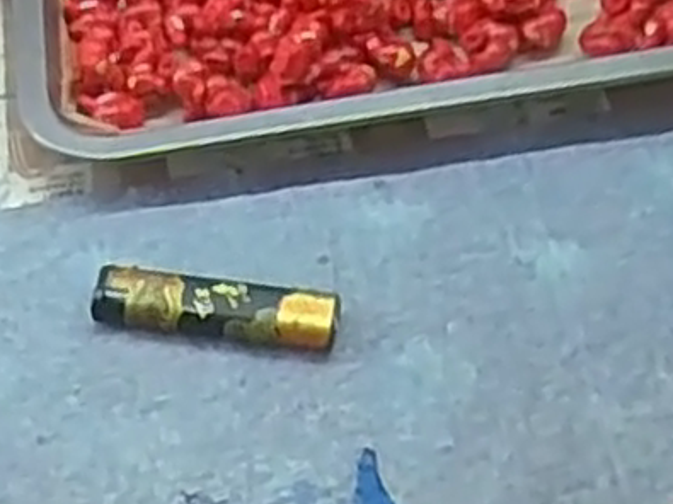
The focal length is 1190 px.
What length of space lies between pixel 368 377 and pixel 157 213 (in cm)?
9.8

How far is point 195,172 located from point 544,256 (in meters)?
0.126

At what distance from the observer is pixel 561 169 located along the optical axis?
42.9 centimetres

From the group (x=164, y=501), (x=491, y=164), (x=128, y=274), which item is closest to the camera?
(x=164, y=501)

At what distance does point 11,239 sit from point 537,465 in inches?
7.62

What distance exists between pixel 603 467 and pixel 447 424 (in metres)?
0.047

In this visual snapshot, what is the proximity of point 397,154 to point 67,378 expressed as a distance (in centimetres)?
14.5

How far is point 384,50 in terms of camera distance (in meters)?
0.444

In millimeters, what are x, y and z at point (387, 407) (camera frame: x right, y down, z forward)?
(16, 49, 372)

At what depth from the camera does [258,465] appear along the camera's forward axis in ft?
1.178

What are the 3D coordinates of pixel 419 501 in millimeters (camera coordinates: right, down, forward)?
(25, 74, 353)

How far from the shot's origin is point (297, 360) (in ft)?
1.251

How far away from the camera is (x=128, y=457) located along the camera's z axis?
36.0 centimetres

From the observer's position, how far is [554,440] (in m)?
0.366

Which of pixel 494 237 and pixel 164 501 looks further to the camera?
pixel 494 237

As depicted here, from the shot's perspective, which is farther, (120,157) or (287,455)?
(120,157)

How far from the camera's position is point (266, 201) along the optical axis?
42.1 cm

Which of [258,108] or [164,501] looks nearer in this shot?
[164,501]

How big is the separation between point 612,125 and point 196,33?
157 millimetres

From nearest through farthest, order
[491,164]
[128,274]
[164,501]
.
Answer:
[164,501] → [128,274] → [491,164]

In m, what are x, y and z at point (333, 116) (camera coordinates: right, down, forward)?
(-0.001, -0.048, 0.425)

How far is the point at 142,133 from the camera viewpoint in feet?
1.363

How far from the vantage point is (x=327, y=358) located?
382mm
